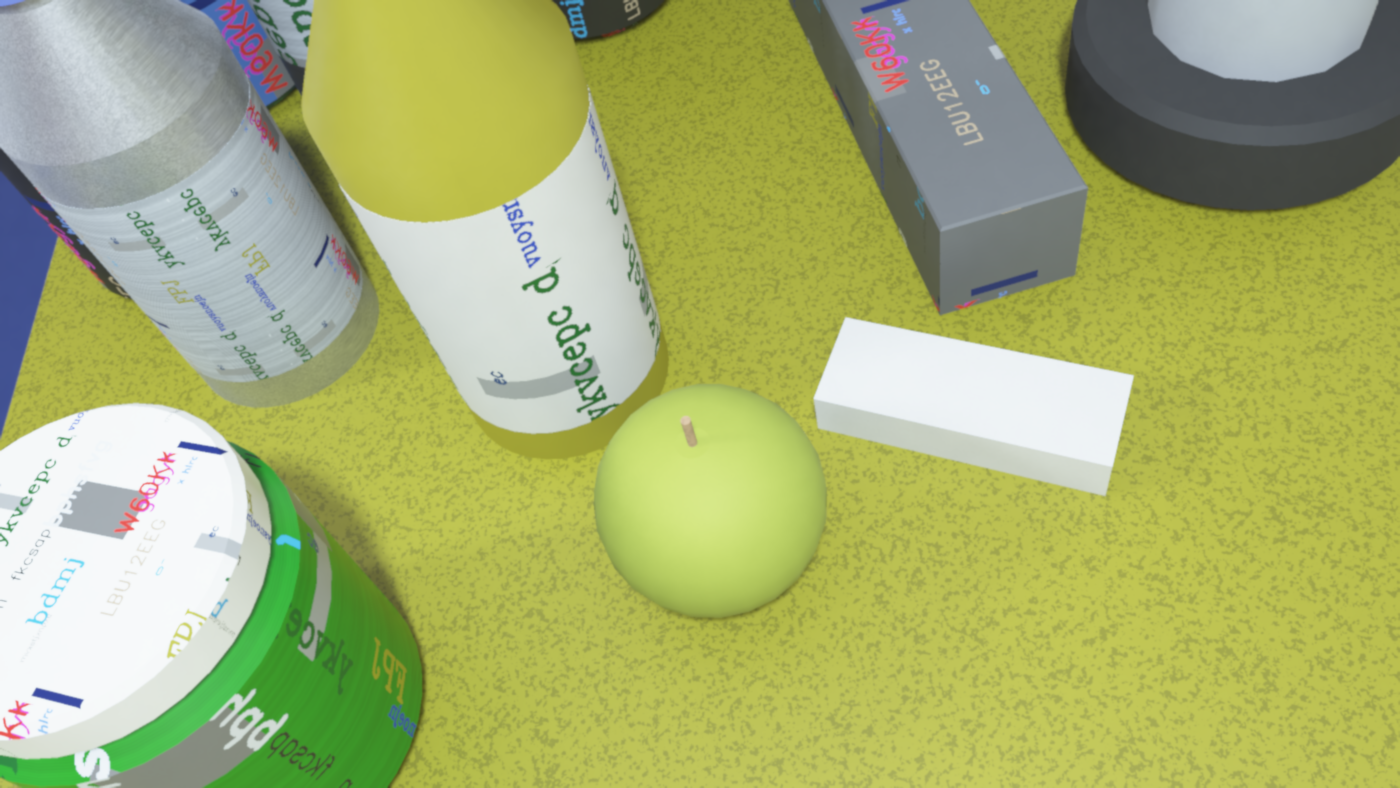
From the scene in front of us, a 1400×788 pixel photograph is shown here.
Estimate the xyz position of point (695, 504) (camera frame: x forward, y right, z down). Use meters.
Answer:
(0.283, -0.001, 0.026)

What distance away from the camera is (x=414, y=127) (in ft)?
0.843

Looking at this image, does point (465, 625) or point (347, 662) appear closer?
point (347, 662)

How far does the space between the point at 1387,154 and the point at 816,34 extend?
0.190m

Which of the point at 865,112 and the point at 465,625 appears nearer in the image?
the point at 465,625

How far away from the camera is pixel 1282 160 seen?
1.147ft

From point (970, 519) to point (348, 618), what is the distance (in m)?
0.166

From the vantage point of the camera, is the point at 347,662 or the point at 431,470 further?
the point at 431,470

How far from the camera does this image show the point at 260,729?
253 millimetres

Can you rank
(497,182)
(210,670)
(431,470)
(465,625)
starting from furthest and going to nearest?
(431,470), (465,625), (497,182), (210,670)

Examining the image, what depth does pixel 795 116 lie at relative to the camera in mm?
430

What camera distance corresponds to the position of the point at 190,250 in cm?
33.1

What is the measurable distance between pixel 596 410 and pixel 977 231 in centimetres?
12.2

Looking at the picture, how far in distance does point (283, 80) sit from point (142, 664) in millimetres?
310

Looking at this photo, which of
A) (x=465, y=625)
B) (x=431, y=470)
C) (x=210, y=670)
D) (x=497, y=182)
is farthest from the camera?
(x=431, y=470)

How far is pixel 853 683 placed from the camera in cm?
30.7

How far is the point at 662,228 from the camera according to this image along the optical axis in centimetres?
40.9

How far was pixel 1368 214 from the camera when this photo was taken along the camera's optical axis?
1.195 ft

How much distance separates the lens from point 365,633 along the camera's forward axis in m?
0.287

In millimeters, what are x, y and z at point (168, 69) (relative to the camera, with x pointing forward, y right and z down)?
(304, -136, -83)

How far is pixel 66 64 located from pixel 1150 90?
0.301 metres

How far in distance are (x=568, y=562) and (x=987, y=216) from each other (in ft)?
0.509

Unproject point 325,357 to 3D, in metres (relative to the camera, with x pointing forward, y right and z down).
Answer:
(0.385, -0.122, -0.012)
